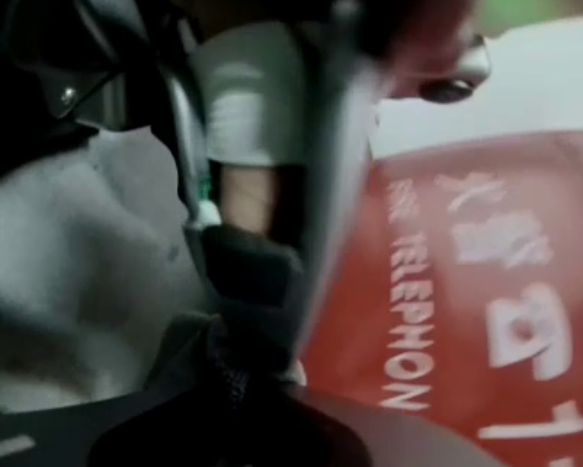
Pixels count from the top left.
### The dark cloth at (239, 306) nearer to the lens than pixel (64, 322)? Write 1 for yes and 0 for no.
1

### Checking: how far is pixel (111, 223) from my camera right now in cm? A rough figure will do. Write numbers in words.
fourteen centimetres

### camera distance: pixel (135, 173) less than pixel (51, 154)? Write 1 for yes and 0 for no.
0

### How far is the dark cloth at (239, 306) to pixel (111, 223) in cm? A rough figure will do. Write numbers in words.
sixteen centimetres

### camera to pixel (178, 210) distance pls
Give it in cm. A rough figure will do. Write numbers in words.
twenty centimetres

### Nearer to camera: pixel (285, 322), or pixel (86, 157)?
pixel (285, 322)

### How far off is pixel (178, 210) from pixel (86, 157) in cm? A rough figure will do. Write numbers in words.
ten centimetres

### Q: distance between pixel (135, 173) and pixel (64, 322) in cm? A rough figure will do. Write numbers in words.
fourteen centimetres

